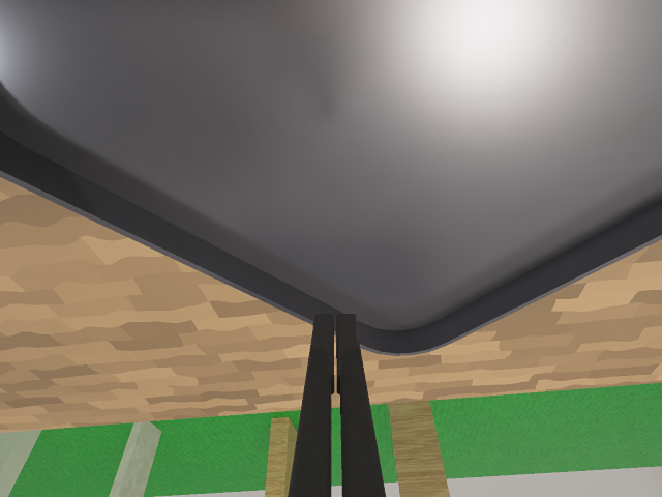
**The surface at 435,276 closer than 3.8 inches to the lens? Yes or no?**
no

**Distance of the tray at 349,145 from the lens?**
about 170 millimeters

